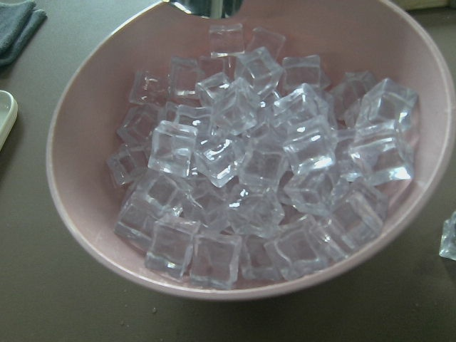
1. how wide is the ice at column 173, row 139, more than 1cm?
Yes.
